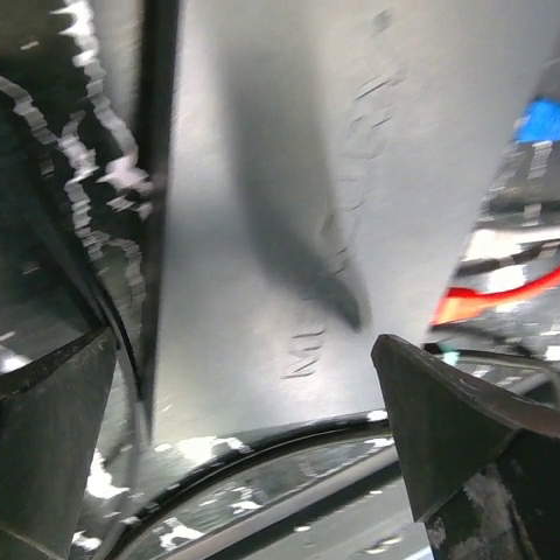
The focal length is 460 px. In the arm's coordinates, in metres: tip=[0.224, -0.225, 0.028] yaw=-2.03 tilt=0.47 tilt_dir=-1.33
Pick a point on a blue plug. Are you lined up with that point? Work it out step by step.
Blue plug: at (548, 121)
Where the gripper would land: (247, 343)
Gap right in the image ≈ 0.103 m
Gap up in the image ≈ 0.064 m
Image right, in the arm's axes = (cos(yaw), sin(yaw)) = (cos(-2.03), sin(-2.03)) = (-0.443, -0.896)
Image up, in the arm's axes = (-sin(yaw), cos(yaw)) = (0.896, -0.443)
Move = gap right × image right + gap up × image up = 0.103 × (-0.443, -0.896) + 0.064 × (0.896, -0.443) = (0.012, -0.121) m
New position = tip + move = (0.224, -0.225) + (0.012, -0.121) = (0.236, -0.346) m
Distance to move = √(0.012² + (-0.121)²) = 0.122 m
Lined up (within 0.02 m)? 0.122 ≥ 0.02, so no
